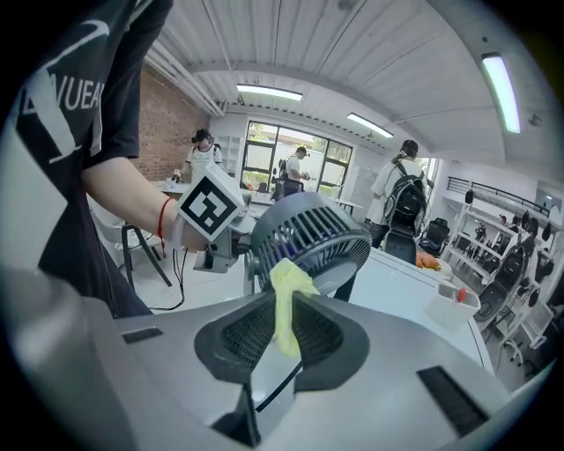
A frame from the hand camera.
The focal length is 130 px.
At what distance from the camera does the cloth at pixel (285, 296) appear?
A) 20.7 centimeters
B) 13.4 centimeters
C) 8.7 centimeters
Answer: C)
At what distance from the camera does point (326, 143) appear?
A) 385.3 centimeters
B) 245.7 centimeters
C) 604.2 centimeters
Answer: A)
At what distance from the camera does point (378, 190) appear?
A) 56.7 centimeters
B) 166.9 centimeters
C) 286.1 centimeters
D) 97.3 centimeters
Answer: D)
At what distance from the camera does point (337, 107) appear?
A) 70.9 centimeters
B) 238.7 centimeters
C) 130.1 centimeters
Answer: B)
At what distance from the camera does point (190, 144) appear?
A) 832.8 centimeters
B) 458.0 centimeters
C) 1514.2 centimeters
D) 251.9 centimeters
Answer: D)
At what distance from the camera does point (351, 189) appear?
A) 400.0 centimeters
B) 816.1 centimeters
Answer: A)
